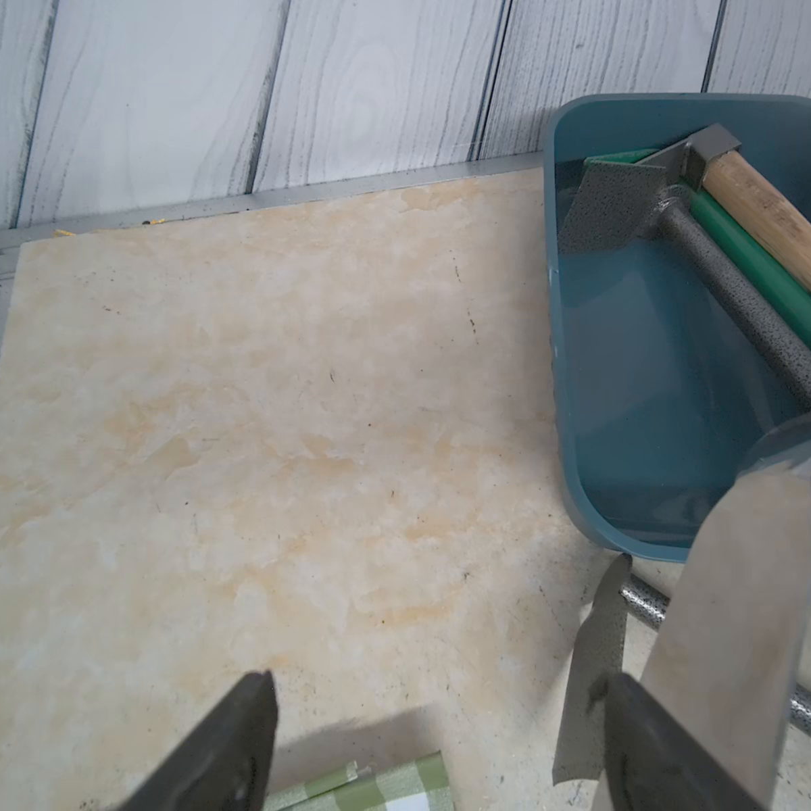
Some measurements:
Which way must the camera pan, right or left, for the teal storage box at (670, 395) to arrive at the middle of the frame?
right
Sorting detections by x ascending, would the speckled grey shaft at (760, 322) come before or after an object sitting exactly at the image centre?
after
